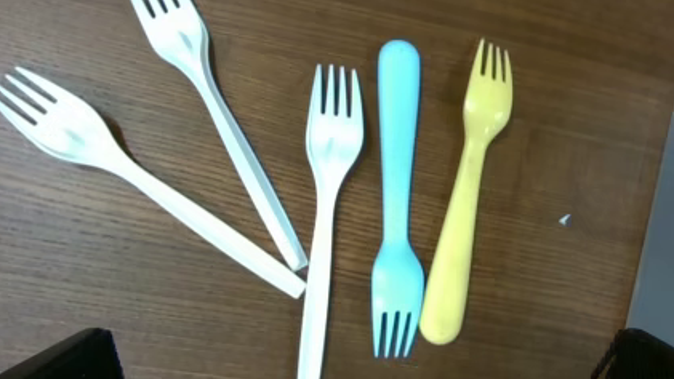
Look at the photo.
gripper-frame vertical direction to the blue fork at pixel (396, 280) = down
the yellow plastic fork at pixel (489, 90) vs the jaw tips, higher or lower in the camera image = higher
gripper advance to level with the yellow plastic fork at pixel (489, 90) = 7 inches
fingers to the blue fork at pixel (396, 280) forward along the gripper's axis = 5 inches
